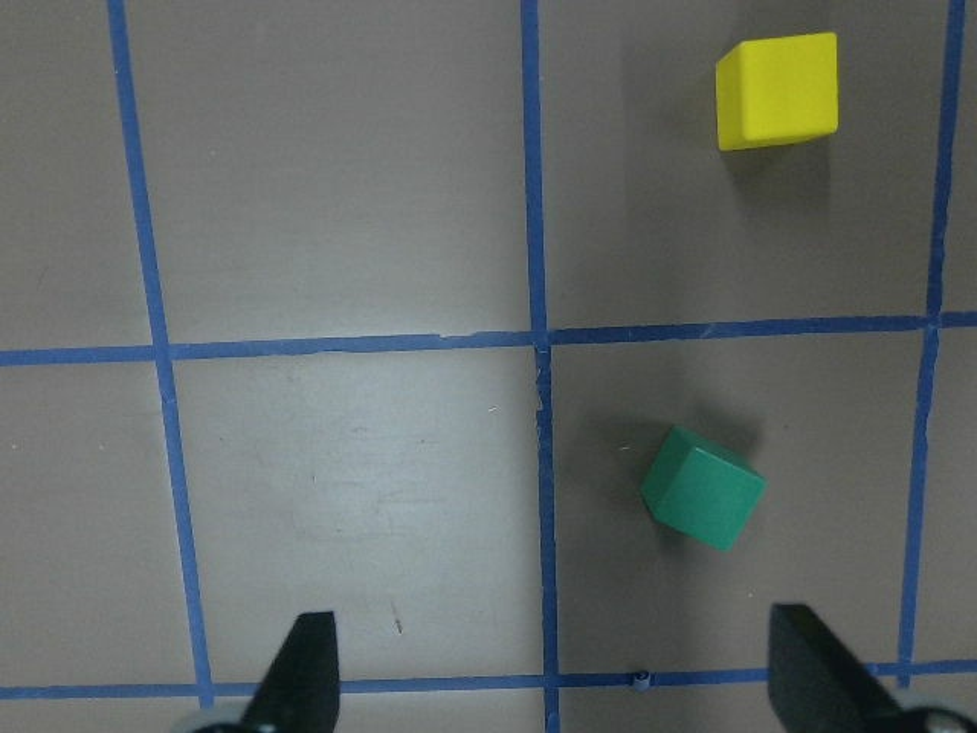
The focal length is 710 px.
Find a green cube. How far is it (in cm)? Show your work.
Position in the image: (699, 489)
Endpoints: (653, 465), (750, 514)
Apparent size = sqrt((750 - 653)^2 + (514 - 465)^2) = 109 px
Physical size: about 6.2 cm
Depth = focal length * physical size / apparent size = 710 * 6.2 / 109 = 40.4 cm
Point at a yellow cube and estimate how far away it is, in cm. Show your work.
Position in the image: (774, 83)
Endpoints: (717, 97), (837, 85)
Apparent size = sqrt((837 - 717)^2 + (97 - 85)^2) = 121 px
Physical size: about 6.2 cm
Depth = focal length * physical size / apparent size = 710 * 6.2 / 121 = 36.4 cm
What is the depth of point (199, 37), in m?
0.411
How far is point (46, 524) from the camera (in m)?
0.470
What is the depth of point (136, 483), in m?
0.464
